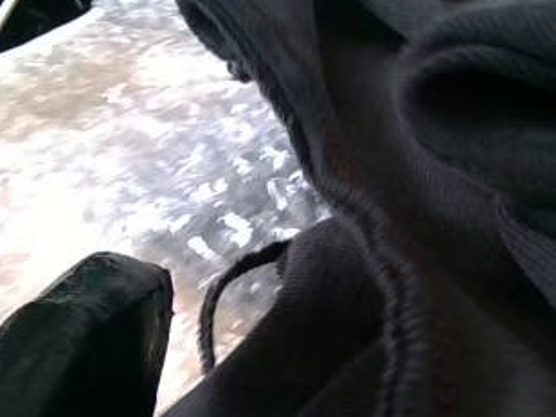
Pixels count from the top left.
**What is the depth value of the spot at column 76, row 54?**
216 mm

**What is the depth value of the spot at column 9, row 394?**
66 mm

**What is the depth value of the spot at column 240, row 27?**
121 mm

